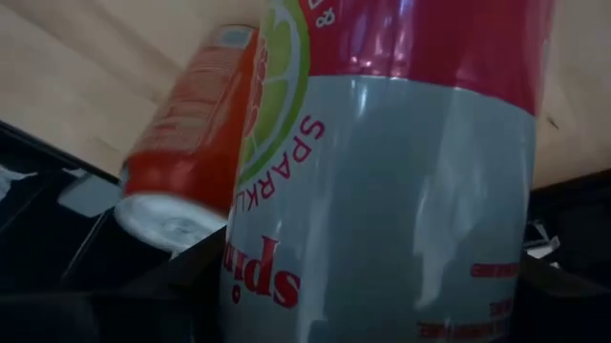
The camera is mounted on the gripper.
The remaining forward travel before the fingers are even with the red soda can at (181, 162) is 0.6 inches.
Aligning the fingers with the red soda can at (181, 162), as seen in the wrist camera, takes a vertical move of 0.7 inches up.
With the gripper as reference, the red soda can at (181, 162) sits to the left.
